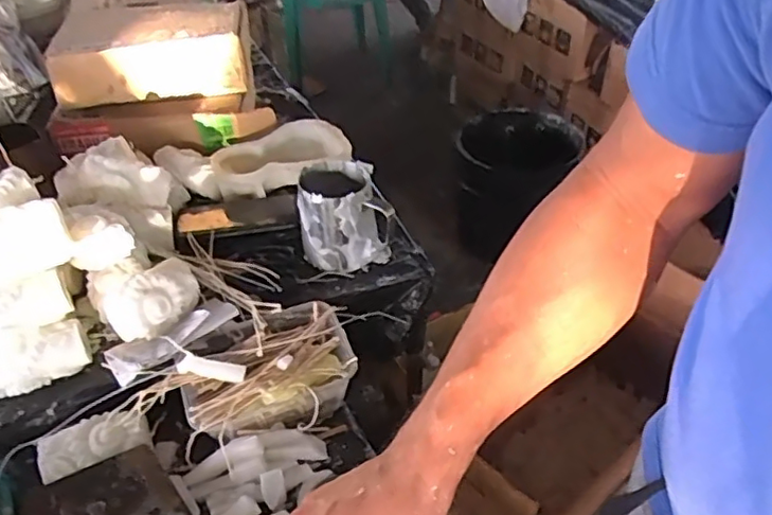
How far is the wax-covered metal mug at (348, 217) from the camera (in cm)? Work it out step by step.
Edges: (343, 161), (343, 275)
Real size ≈ 13.3 cm
Apparent size = 275 - 161 = 114 px
Focal length ≈ 630 px
Depth = focal length × real size / apparent size = 630 × 13.3 / 114 = 73.5 cm
